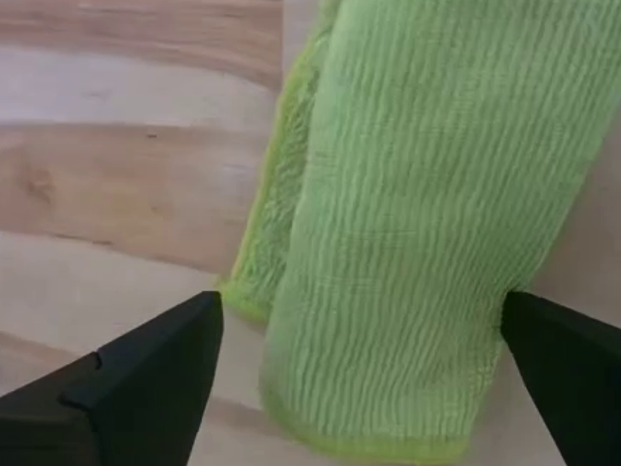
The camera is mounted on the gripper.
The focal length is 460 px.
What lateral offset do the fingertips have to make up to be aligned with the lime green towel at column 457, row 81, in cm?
right: 1.5 centimeters

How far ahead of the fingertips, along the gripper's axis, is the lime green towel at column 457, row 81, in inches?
0.2 inches

